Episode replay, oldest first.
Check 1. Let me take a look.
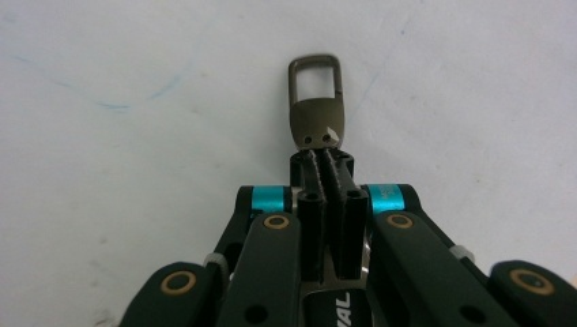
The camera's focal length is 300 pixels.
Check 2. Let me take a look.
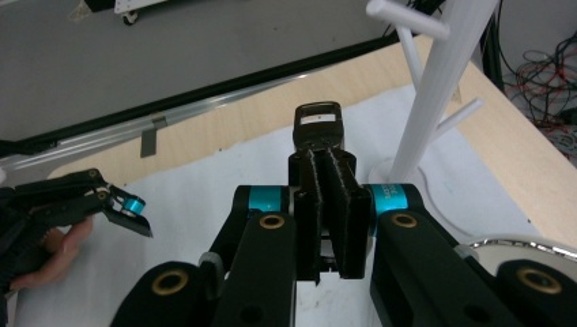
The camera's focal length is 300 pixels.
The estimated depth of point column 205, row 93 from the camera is 129.6 cm.
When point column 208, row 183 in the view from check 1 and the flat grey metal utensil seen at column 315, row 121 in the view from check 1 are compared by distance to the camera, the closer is the flat grey metal utensil seen at column 315, row 121 in the view from check 1.
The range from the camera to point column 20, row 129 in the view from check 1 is 13.0 cm.
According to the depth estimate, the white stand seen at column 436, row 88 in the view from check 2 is 16.3 cm from the camera.
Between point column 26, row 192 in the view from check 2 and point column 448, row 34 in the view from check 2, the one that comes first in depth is point column 448, row 34 in the view from check 2.
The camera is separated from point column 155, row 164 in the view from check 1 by 13.1 cm.
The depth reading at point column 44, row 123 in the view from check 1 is 13.0 cm.
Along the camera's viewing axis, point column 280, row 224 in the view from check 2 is 7.2 cm out.
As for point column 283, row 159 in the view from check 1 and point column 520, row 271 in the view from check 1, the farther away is point column 283, row 159 in the view from check 1.
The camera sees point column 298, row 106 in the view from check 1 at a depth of 11.5 cm.
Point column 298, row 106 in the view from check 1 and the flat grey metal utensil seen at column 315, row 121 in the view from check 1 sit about 1.6 cm from each other.
